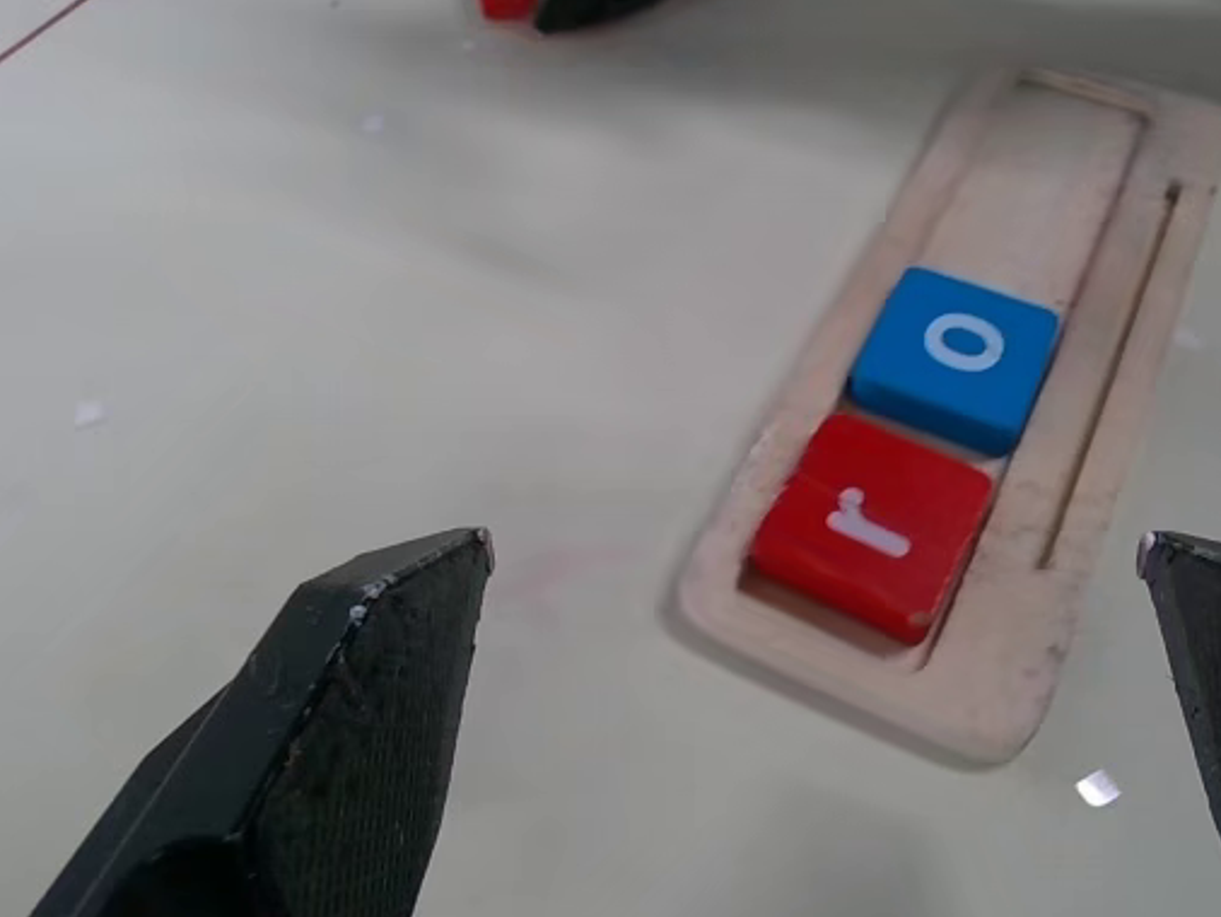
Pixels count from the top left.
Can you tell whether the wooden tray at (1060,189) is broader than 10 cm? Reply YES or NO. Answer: NO
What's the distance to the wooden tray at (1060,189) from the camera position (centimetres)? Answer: 20.1 cm
